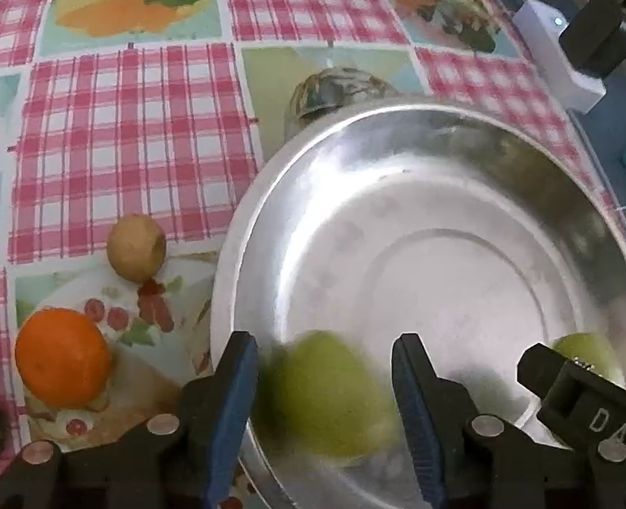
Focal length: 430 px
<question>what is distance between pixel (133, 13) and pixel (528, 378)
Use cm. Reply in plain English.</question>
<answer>Pixel (133, 13) and pixel (528, 378) sit about 29.3 centimetres from each other.</answer>
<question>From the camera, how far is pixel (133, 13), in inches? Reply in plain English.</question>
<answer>From the lens, pixel (133, 13) is about 8.7 inches away.</answer>
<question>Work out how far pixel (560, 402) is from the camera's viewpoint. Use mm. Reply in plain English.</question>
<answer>Pixel (560, 402) sits 95 millimetres from the camera.</answer>
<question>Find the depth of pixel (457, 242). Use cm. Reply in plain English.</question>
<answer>The camera sees pixel (457, 242) at a depth of 21.9 centimetres.</answer>
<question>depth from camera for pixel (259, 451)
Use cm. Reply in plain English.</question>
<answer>Pixel (259, 451) lies at roughly 12.8 centimetres from the camera.</answer>
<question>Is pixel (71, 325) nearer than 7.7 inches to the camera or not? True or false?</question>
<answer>true</answer>
